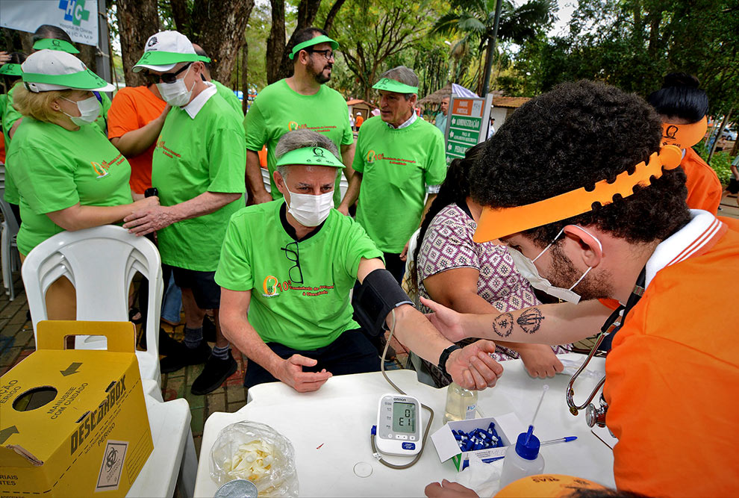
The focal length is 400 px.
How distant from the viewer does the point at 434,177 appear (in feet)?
11.4

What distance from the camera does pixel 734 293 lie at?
74 cm

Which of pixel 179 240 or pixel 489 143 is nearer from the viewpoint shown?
pixel 489 143

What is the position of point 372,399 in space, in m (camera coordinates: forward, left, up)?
(1.50, -0.01, -0.56)

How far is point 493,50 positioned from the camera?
9.49m

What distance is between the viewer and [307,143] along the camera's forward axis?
6.23 feet

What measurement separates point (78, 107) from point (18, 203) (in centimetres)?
189

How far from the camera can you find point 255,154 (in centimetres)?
343

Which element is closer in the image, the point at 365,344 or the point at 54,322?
the point at 54,322

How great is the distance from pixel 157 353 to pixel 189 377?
1.18 meters

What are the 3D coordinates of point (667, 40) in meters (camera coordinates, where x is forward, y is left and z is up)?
(11.59, -8.56, 5.98)

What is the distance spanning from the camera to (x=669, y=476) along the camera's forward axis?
66 cm

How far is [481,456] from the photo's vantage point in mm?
1250

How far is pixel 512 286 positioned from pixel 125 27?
5.20 metres

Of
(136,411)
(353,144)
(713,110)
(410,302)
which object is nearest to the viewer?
(136,411)

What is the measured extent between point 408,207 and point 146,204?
6.45ft

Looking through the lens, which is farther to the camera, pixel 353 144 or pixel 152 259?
pixel 353 144

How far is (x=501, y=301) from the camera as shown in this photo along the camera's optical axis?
2.04 m

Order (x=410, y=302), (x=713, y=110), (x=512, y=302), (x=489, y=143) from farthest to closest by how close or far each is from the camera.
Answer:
(x=713, y=110) → (x=512, y=302) → (x=410, y=302) → (x=489, y=143)

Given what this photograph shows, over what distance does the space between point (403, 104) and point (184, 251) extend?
6.74 feet

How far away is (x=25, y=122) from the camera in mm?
2111

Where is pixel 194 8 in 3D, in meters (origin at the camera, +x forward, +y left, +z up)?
(5.75, 2.49, 3.42)

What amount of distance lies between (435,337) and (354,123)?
17.4 meters
